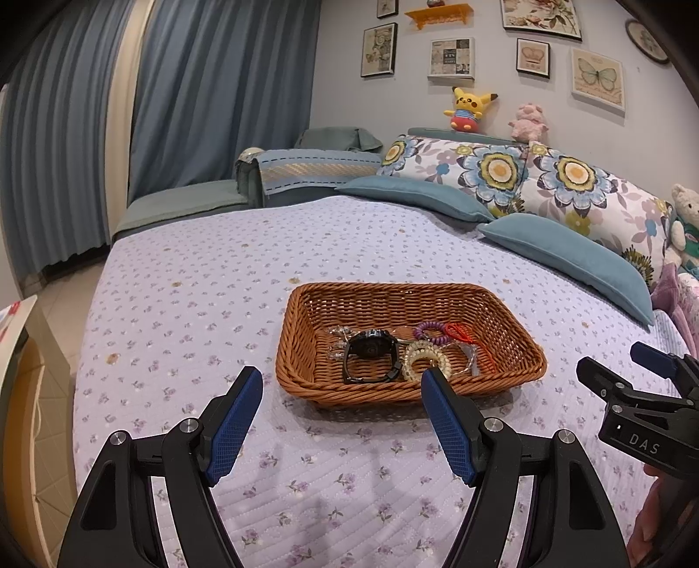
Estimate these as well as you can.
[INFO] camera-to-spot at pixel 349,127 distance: 163.9 cm
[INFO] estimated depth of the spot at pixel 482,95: 95.1 cm
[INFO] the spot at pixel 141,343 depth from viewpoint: 28.9 cm
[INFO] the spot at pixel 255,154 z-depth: 106.7 cm
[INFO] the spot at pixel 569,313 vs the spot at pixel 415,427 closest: the spot at pixel 415,427
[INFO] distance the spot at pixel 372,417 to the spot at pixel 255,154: 121.0 cm
